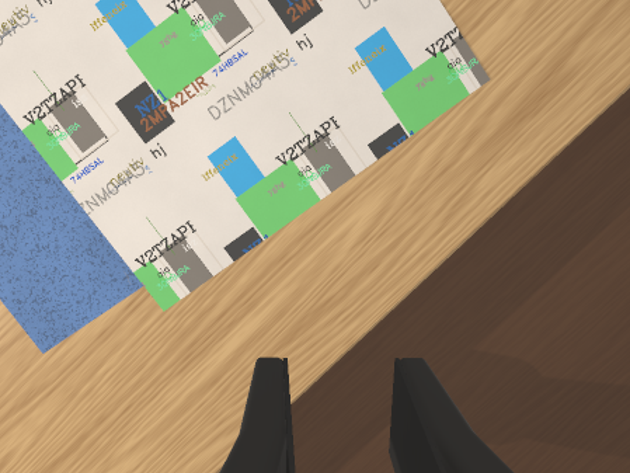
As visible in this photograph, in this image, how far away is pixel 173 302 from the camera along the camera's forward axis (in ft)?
1.252

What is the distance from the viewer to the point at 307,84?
364 millimetres

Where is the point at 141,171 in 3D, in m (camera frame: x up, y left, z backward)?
(0.034, 0.091, -0.367)

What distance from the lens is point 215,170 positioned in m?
0.370

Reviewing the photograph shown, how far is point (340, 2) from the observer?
0.357m

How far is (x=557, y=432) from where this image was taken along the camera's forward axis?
135.7 cm

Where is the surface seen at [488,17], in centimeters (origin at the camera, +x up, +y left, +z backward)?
(11.0, -8.7, -36.4)

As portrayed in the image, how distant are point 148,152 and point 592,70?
23.2 cm

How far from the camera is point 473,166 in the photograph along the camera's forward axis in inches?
14.90

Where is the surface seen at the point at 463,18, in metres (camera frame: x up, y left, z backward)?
(0.109, -0.074, -0.364)

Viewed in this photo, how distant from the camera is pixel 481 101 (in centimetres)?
37.2

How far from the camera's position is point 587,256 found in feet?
4.246

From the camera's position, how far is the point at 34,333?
381 millimetres
